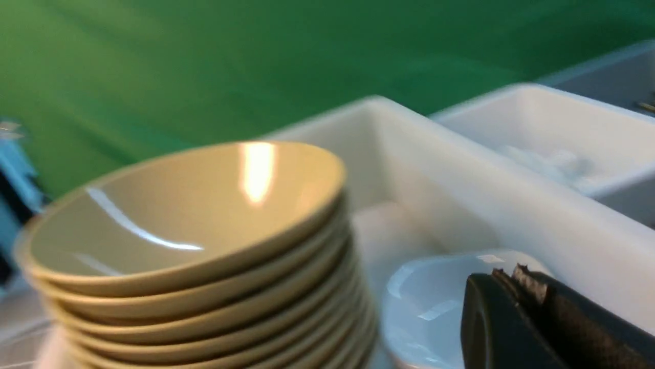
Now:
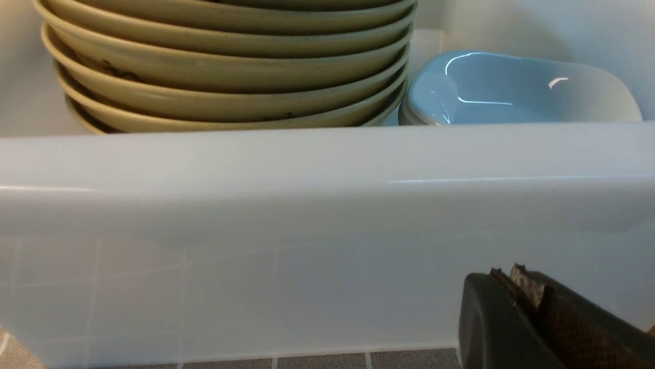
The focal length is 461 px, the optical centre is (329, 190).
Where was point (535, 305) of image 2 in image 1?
on the gripper
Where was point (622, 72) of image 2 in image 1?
[537, 246]
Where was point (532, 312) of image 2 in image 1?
on the gripper
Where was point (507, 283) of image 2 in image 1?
on the gripper
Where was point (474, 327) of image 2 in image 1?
on the gripper
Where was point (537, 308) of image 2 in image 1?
on the gripper
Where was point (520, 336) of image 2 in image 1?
on the gripper
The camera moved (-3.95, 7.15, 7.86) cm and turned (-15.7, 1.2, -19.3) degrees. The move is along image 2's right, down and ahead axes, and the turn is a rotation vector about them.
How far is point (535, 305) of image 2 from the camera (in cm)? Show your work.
Same point in image 1: it moves with the camera, so can't triangulate
Depth ≈ 9.8 cm
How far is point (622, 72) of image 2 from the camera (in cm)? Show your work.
Same point in image 1: (537, 246)
Lens distortion: small
Corrected for the turn = (537, 246) rotated by (15.7, -1.2, 19.3) degrees = (514, 184)
Shift in y = 184 − 72 = 112 px
Pixels from centre = 184 − 190 = -6 px
Depth = (focal length × move down − pixels from centre × move ahead) ÷ shift = (461 × 7.15 − (-6) × 7.86) ÷ 112 = (3296.15 − (-47.16)) ÷ 112 = 3343.31 ÷ 112 = 29.9 cm
